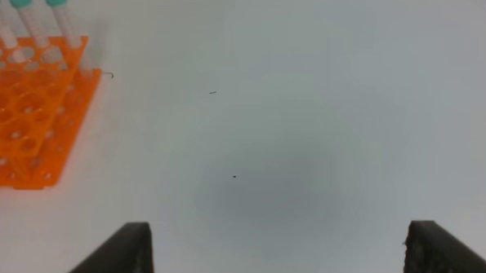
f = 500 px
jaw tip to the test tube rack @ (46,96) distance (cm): 38.9
